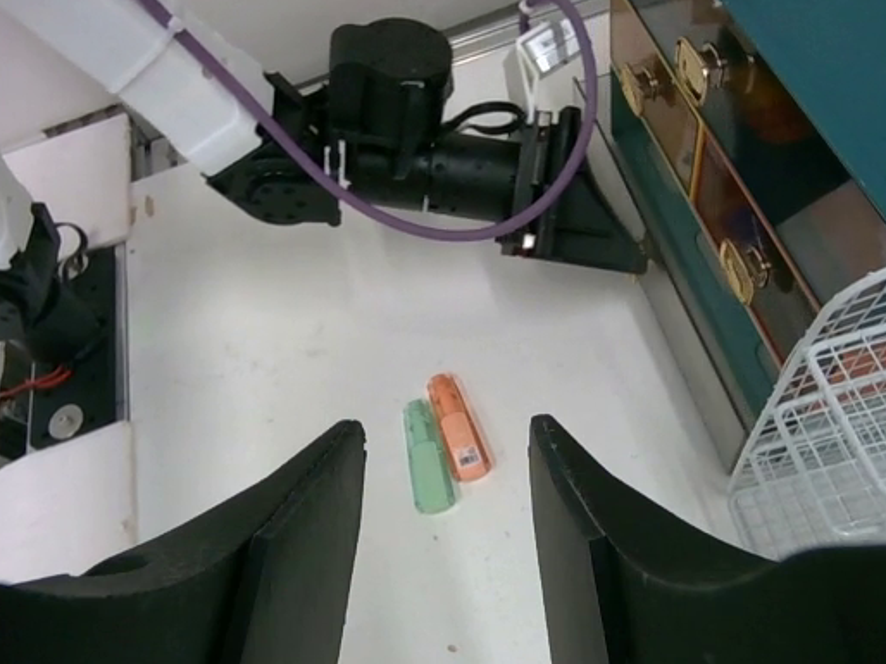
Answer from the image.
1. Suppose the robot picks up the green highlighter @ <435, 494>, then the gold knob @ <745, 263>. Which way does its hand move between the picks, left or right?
right
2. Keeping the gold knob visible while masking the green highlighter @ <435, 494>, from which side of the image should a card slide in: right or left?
left
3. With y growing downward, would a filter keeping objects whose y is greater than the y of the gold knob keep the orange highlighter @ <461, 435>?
yes
